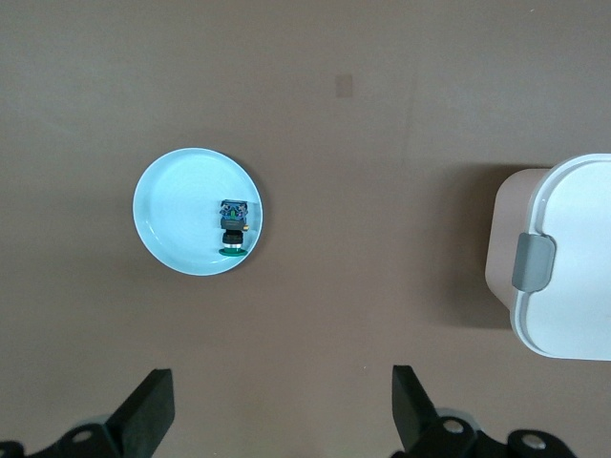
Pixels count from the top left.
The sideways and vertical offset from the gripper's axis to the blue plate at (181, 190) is 17.4 cm left and 9.1 cm up.
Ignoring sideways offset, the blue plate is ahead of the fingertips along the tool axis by 38.1 cm.
